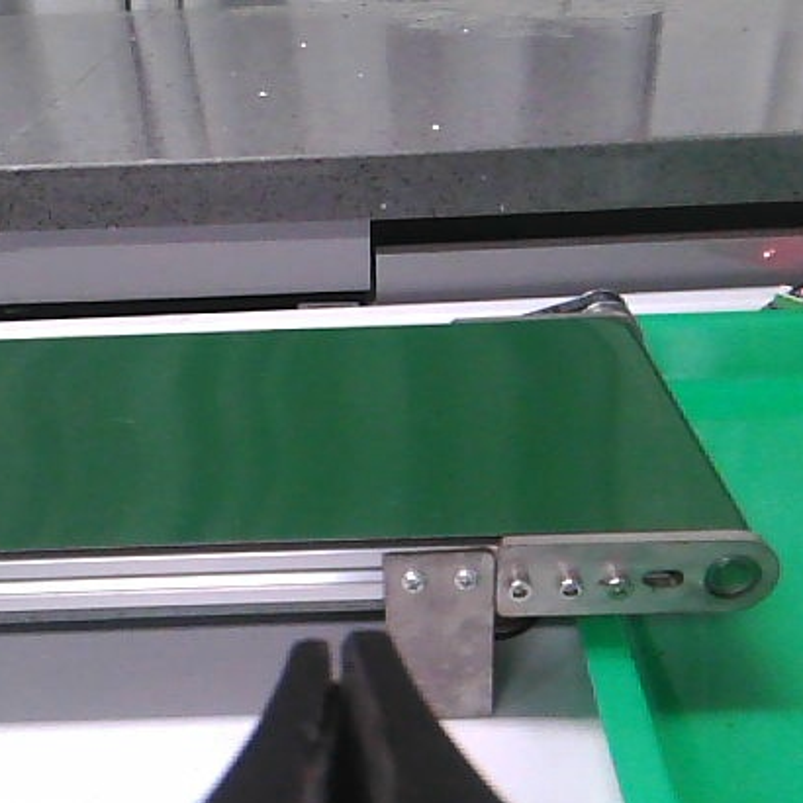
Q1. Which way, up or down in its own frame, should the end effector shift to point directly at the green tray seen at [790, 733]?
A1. down

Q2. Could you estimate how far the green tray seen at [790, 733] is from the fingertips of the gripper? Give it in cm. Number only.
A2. 24.0

